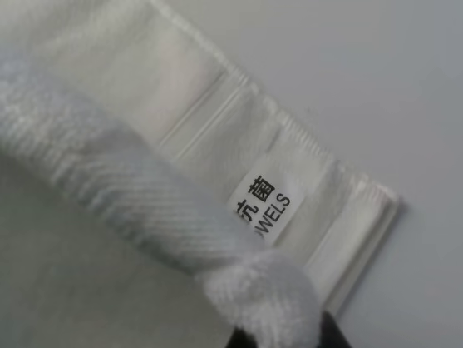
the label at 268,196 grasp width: 30 mm
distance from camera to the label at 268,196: 248 mm
